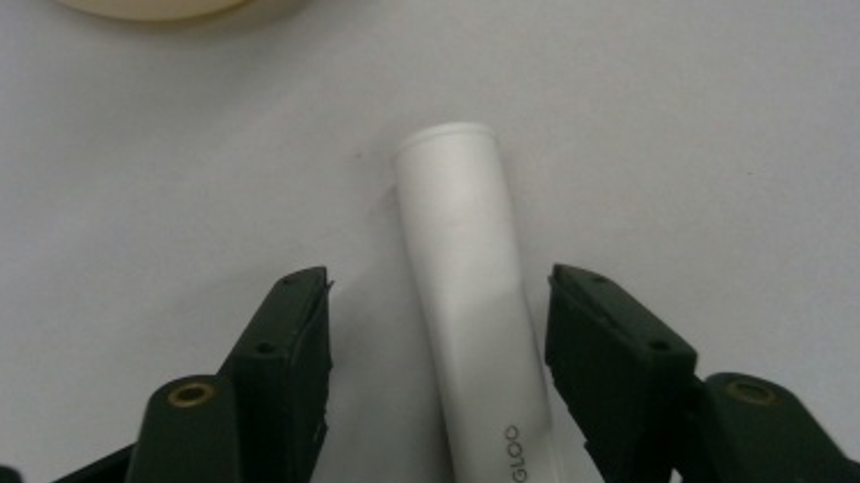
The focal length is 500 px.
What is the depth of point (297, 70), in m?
0.132
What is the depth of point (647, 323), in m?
0.074
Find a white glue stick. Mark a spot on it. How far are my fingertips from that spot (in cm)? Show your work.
Where the fingertips would meet: at (431, 309), depth ≈ 11.4 cm
White glue stick: at (454, 201), depth ≈ 10.2 cm
Ahead = object depth − fingertip depth = 10.2 − 11.4 = -1.2 cm
Right of the fingertips ≈ 0.4 cm
Down from the fingertips ≈ -2.3 cm
Distance = √(ahead² + right² + down²) = √((-1.2)² + 0.4² + (-2.3)²) = 2.6 cm
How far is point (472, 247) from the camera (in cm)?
10.1
